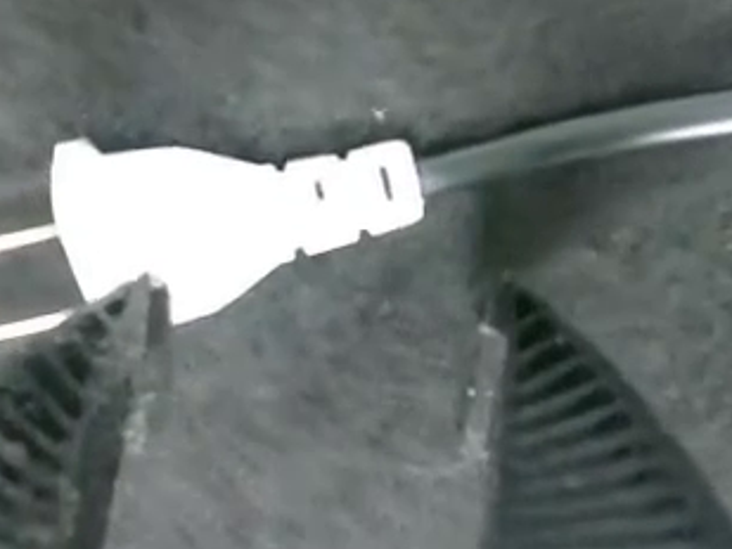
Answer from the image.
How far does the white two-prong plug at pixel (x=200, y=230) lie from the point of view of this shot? about 11.7 centimetres
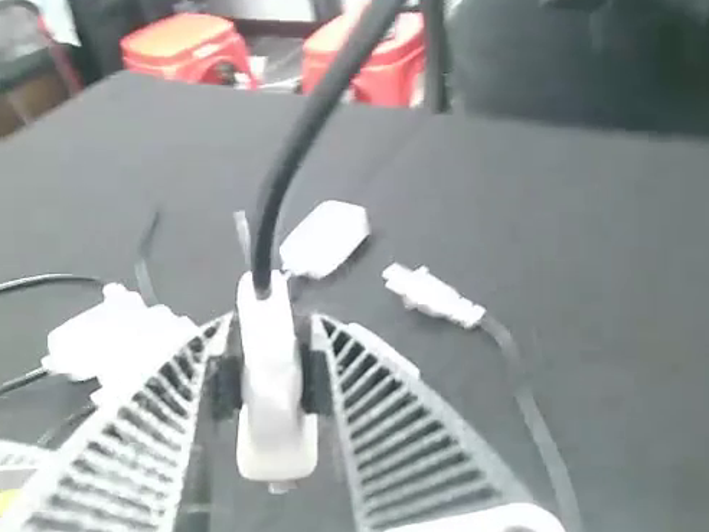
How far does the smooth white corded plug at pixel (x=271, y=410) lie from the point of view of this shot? about 12.4 centimetres
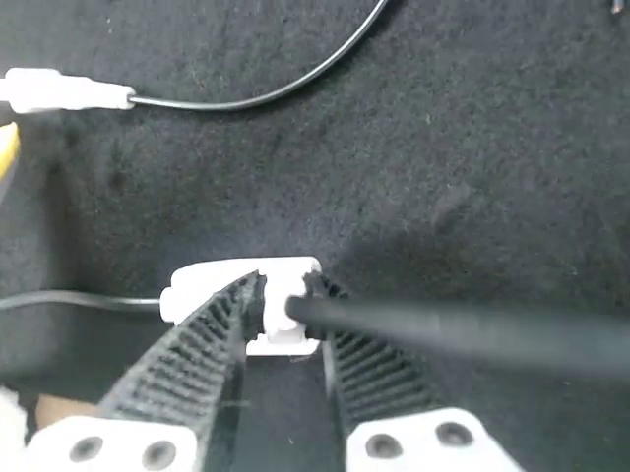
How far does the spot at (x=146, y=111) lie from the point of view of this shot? about 16.1 centimetres
